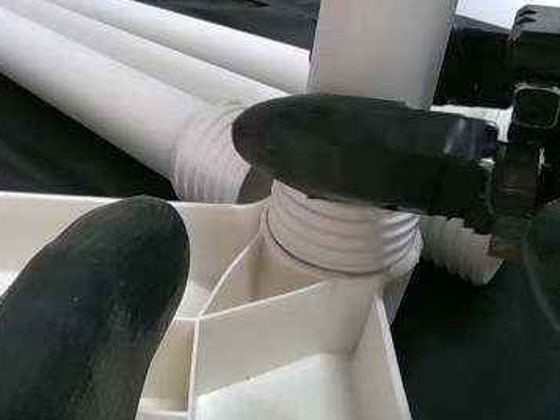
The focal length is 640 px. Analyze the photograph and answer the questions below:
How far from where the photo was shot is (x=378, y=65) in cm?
15.9

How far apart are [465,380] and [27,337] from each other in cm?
16.3

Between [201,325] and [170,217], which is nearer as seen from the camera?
[170,217]

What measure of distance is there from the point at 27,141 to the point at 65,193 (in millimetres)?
47

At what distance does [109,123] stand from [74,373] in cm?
22.7

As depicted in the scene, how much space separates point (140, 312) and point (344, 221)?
11.0 cm

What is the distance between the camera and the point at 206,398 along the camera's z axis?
0.188m

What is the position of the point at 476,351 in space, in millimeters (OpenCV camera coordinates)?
(64, 46, 206)

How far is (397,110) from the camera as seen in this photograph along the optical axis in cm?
15.4

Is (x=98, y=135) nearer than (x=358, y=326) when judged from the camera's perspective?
No

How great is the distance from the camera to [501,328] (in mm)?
216

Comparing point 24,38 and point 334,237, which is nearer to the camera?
point 334,237

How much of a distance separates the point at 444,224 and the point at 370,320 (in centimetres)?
6.0

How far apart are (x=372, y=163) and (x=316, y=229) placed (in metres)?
0.041

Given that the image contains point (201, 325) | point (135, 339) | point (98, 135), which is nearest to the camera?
point (135, 339)

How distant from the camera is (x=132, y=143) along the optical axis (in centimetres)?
26.4

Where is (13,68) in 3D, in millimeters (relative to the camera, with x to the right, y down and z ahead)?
(-132, -71, 318)

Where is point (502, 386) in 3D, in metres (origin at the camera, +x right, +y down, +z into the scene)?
(0.069, 0.054, 0.195)

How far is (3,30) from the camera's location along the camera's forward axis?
330 mm

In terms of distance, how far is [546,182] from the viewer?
0.520ft

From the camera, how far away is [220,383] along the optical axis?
0.627 feet

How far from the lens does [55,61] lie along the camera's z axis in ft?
1.004

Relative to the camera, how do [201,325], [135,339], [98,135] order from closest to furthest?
[135,339] < [201,325] < [98,135]
